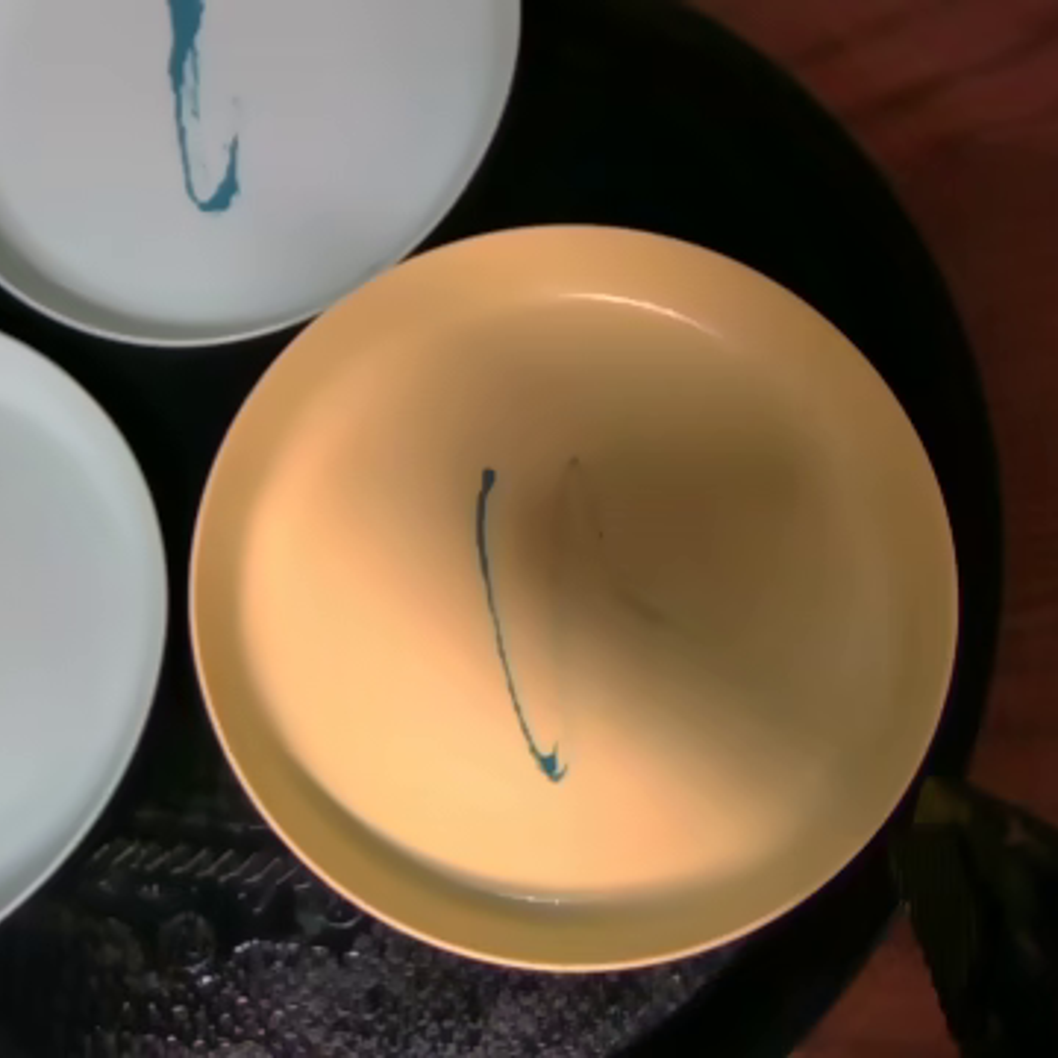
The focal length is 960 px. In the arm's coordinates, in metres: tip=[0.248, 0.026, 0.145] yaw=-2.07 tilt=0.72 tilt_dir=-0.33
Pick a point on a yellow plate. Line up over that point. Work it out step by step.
Yellow plate: at (571, 592)
Where the gripper would land: (495, 833)
Gap right in the picture ≈ 0.020 m
Gap up in the picture ≈ 0.059 m
Picture right, in the arm's axes = (cos(yaw), sin(yaw)) = (cos(-2.07), sin(-2.07)) = (-0.479, -0.878)
Picture up, in the arm's axes = (-sin(yaw), cos(yaw)) = (0.878, -0.479)
Move = gap right · picture right + gap up · picture up = 0.020 · (-0.479, -0.878) + 0.059 · (0.878, -0.479) = (0.042, -0.046) m
Target = tip + move = (0.248, 0.026) + (0.042, -0.046) = (0.290, -0.020) m
Length of the move = √(0.042² + (-0.046)²) = 0.062 m
Lined up before the move (within 0.02 m)? 0.062 ≥ 0.02, so no
